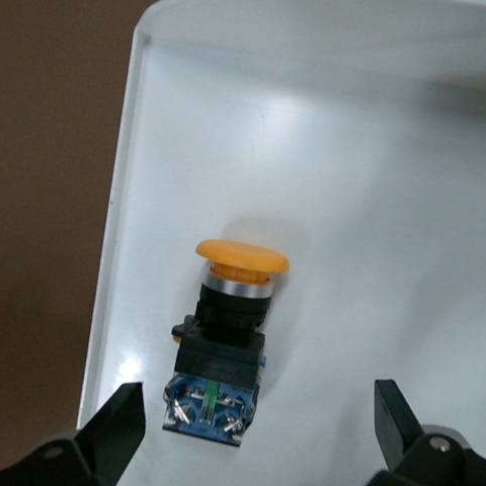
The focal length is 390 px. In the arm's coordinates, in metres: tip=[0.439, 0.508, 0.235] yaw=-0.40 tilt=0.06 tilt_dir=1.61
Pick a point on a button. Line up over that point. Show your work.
Button: pixel (224, 334)
Where the gripper would land: (260, 381)
Offset right in the picture ≈ -0.016 m
Offset up in the picture ≈ 0.019 m
Picture right, in the arm's axes = (cos(yaw), sin(yaw)) = (cos(-0.40), sin(-0.40)) = (0.921, -0.389)
Picture up, in the arm's axes = (-sin(yaw), cos(yaw)) = (0.389, 0.921)
Move = offset right × picture right + offset up × picture up = -0.016 × (0.921, -0.389) + 0.019 × (0.389, 0.921) = (-0.007, 0.024) m
Goal = tip + move = (0.439, 0.508) + (-0.007, 0.024) = (0.432, 0.532) m
Distance to move = √((-0.007)² + 0.024²) = 0.025 m
Already lined up (within 0.02 m)? 0.025 ≥ 0.02, so no
